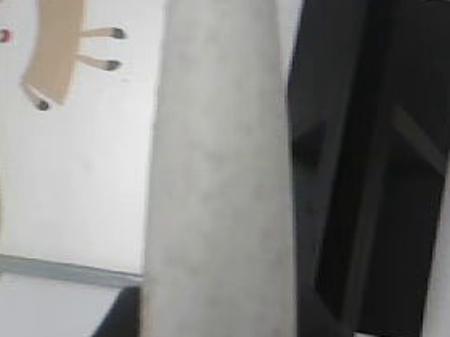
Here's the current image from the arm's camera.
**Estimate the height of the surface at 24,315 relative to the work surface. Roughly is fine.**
Its height is 0mm.

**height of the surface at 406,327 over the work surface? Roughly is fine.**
It's 0mm up.

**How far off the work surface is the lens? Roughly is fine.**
The camera is at 361mm.

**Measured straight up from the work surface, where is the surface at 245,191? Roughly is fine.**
Its height is 272mm.

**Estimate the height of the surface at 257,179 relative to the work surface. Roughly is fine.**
Its height is 271mm.

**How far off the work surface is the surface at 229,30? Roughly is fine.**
It's 270mm up.

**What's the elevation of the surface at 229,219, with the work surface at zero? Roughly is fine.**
It's 273mm up.

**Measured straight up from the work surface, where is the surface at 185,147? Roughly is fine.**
Its height is 272mm.

